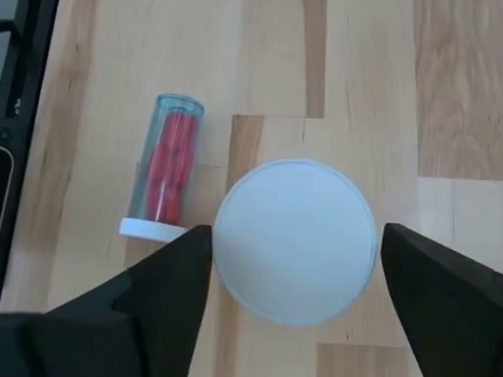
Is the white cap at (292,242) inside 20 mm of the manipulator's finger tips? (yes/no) Yes
